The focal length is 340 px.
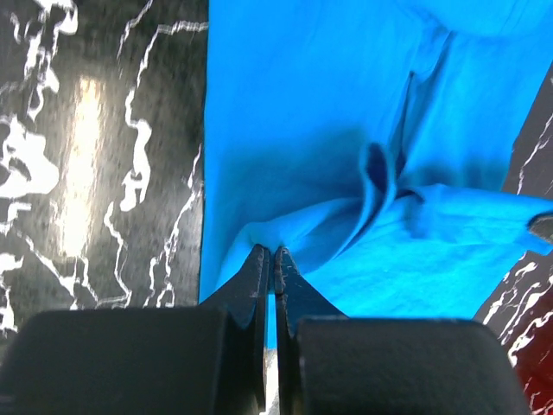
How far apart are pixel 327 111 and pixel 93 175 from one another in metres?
0.136

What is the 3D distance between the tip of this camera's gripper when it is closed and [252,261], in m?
0.031

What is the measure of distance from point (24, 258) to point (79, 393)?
0.686 ft

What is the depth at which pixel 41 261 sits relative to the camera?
0.644 ft

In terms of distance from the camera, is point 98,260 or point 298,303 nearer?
point 298,303

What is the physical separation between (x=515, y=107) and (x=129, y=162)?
25.6 cm

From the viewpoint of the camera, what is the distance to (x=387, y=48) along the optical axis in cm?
19.0

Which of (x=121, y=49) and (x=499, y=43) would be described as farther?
(x=499, y=43)

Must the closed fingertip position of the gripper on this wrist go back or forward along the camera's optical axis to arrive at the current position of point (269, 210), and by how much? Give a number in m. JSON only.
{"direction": "forward", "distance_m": 0.055}

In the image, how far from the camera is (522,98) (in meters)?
0.230

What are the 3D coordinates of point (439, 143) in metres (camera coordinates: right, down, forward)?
(0.105, -0.043, 0.218)

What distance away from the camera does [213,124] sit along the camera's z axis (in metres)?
0.185

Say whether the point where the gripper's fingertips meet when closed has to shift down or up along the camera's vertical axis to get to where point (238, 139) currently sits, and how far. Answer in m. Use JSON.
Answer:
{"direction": "up", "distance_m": 0.059}

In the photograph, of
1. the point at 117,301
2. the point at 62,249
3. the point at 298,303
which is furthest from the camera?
the point at 117,301

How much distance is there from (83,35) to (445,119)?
0.686 feet

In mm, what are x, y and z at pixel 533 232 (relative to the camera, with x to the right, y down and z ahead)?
(166, 14, 216)

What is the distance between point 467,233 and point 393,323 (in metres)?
0.220

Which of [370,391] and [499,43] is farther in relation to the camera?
[499,43]

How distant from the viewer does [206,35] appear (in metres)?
0.173

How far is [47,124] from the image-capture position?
17.0 cm

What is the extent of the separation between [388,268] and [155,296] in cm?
15.9

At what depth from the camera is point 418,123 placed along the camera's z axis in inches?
8.26

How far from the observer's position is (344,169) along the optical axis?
20.7 centimetres

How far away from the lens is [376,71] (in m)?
0.193

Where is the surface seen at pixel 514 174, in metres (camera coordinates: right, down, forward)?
(0.189, -0.029, 0.266)

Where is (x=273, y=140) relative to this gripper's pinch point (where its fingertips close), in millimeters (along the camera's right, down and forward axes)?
(-1, -60, 45)

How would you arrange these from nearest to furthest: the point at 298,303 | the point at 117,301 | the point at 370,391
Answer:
the point at 370,391, the point at 298,303, the point at 117,301
